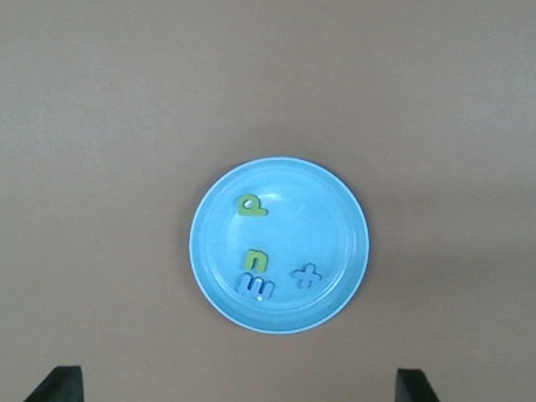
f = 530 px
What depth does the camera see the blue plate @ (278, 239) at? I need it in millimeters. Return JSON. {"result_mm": 609}
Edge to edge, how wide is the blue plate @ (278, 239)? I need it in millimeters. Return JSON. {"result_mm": 199}
